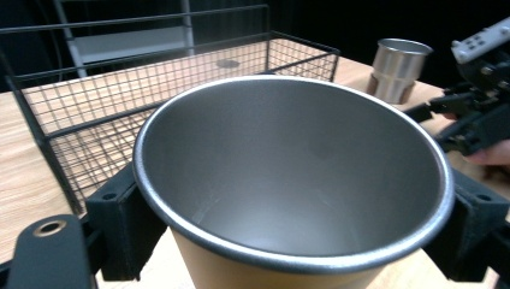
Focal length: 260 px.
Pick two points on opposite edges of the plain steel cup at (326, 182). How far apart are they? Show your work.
Physical size ≈ 7.0 cm
Edge pixels: (137, 182), (451, 182)
Size in pixels = 451 - 137 = 314 px
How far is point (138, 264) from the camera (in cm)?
7.1
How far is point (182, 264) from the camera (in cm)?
19.3
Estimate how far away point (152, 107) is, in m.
0.218
